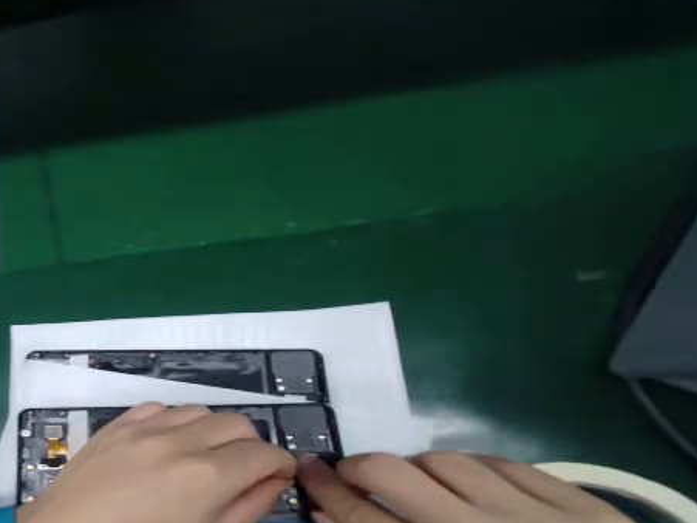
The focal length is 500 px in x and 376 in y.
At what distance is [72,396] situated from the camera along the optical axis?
22.9 centimetres

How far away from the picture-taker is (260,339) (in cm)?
28.4

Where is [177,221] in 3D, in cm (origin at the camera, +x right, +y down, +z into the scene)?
(-9.2, -3.9, 32.7)

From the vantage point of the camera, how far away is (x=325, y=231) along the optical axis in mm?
346

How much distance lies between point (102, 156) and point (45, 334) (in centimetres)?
17.9

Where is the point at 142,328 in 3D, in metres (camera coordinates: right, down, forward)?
(-0.096, 0.041, 0.270)

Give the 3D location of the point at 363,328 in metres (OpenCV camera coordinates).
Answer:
(0.011, 0.044, 0.301)

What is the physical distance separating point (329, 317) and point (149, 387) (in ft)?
0.34

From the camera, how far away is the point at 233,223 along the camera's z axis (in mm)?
335

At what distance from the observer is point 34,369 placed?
234 millimetres

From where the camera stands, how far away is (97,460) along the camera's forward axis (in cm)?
17.9

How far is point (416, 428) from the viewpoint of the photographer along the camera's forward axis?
0.28m

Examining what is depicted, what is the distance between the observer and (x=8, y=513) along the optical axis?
0.524ft

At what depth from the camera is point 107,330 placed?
26.3cm
